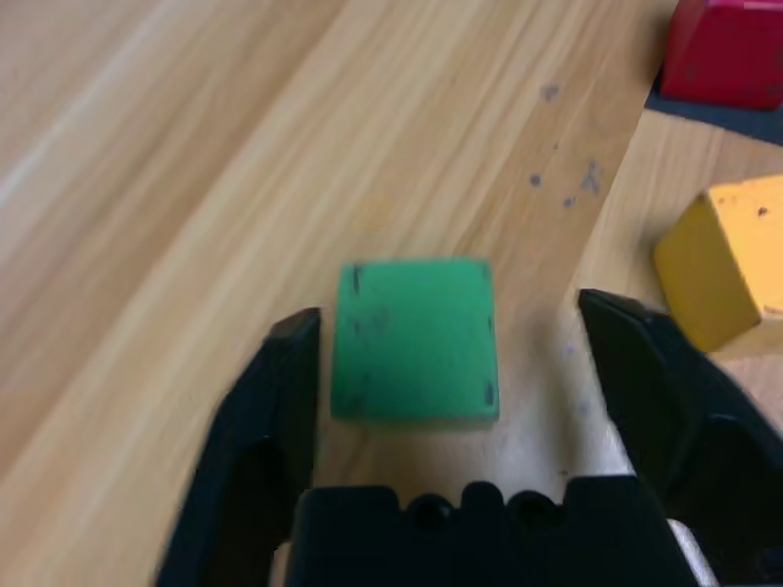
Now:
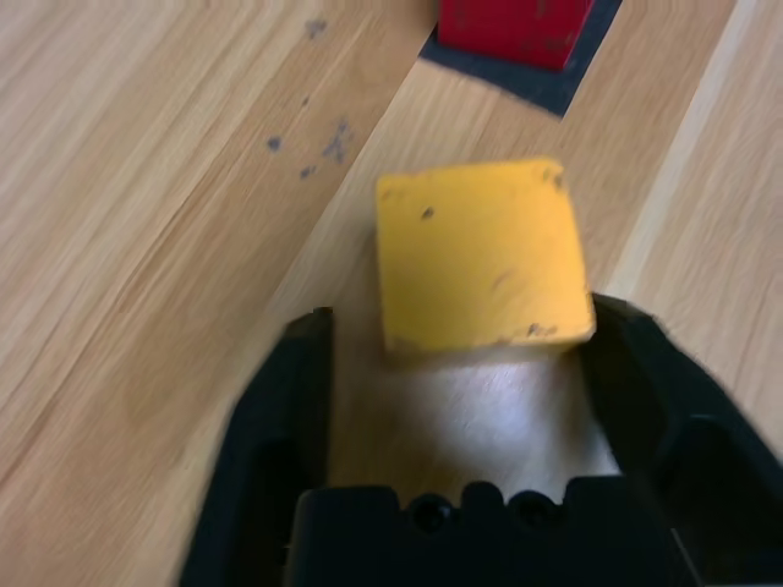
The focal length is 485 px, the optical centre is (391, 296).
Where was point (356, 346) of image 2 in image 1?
hidden
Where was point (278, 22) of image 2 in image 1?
[517, 89]
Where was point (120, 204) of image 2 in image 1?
[411, 234]
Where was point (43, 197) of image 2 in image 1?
[344, 231]
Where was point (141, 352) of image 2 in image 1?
hidden
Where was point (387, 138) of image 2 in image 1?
[633, 172]
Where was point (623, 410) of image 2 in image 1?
on the gripper
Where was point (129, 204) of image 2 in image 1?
[419, 234]
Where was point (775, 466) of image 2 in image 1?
on the gripper
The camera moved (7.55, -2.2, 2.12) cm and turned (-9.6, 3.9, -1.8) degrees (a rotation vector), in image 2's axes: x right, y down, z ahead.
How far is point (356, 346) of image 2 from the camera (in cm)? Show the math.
In image 1: hidden, so can't triangulate
Estimated depth ≈ 12.7 cm
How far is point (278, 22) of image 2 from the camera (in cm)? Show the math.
In image 1: (517, 89)
Lens distortion: small
Without the rotation = (517, 89) rotated by (9.6, -3.9, 1.8) degrees = (500, -7)
Disparity in x = 500 − 278 = 222 px
Pixels from centre = 500 − 391 = 109 px
Depth = (focal length × move right − pixels from centre × move ahead) / disparity = (485 × 7.55 − 109 × 2.12) / 222 = (3661.75 − 231.08) / 222 = 3430.67 / 222 = 15.5 cm
